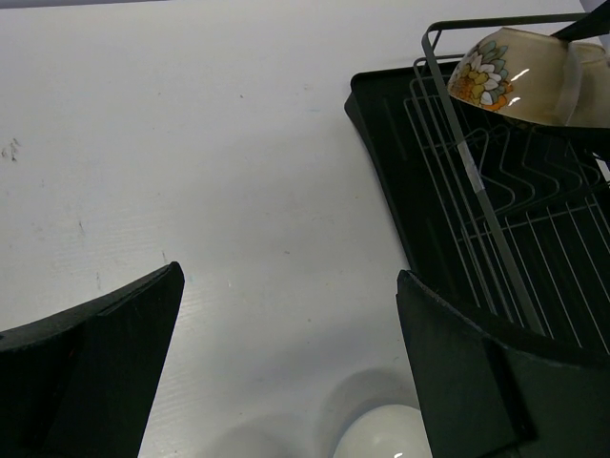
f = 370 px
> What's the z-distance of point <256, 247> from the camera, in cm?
39.9 cm.
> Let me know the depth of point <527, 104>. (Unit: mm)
304 mm.
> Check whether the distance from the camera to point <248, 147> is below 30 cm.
No.
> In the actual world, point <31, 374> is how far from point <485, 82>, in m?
0.355 m.
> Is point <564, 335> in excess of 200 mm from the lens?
Yes.
